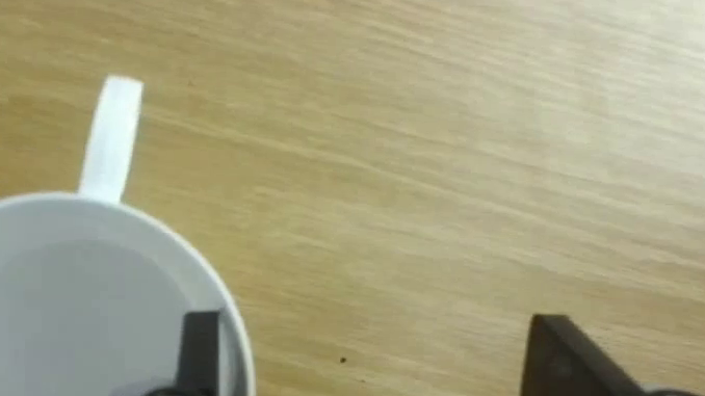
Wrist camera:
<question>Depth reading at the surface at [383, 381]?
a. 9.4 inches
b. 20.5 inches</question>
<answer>a.</answer>
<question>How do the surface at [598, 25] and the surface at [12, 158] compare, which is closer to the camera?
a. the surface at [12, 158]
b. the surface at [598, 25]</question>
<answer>a.</answer>
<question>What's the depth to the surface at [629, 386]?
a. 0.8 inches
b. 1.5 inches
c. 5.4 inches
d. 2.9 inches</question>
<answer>c.</answer>
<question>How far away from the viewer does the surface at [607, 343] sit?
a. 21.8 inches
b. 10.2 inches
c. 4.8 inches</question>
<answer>b.</answer>
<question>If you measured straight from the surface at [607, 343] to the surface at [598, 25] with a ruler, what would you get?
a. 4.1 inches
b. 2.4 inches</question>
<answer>a.</answer>
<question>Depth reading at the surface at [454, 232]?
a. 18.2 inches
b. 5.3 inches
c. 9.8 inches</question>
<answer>c.</answer>
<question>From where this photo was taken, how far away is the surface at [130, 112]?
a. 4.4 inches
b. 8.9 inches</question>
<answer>b.</answer>
